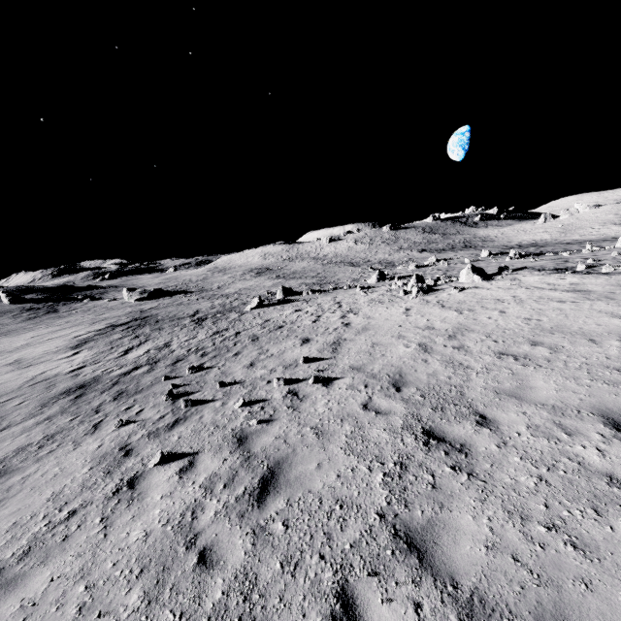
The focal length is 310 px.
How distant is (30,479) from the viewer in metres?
6.84

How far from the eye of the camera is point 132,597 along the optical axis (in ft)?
12.5

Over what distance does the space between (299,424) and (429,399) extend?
9.77 feet

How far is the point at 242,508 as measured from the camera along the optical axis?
4.88m

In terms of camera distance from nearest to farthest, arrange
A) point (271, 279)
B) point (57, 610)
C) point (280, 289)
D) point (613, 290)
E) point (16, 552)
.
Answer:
point (57, 610) < point (16, 552) < point (613, 290) < point (280, 289) < point (271, 279)

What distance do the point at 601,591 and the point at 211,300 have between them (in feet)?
133

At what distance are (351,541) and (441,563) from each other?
1068 mm

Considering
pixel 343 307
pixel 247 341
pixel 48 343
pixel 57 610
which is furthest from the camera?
pixel 48 343

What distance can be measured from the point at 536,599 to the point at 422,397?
4.16 m

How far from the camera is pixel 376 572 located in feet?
11.7

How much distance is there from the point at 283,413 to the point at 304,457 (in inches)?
74.3

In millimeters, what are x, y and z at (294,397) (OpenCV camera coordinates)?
(-434, 2355, 8422)

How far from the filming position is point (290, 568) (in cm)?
382

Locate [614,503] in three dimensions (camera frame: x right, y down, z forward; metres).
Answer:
(3.77, 2.39, 3.85)

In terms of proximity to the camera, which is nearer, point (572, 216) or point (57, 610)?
point (57, 610)

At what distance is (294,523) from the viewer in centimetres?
444

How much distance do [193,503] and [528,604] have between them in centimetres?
463

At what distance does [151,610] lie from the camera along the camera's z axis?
11.9 feet

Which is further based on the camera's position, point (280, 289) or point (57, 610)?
point (280, 289)

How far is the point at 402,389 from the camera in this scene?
7.64 m

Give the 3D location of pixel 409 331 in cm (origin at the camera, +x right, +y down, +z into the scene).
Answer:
(387, 81, 1209)

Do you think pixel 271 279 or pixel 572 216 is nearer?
pixel 271 279

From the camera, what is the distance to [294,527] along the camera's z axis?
4.38 metres
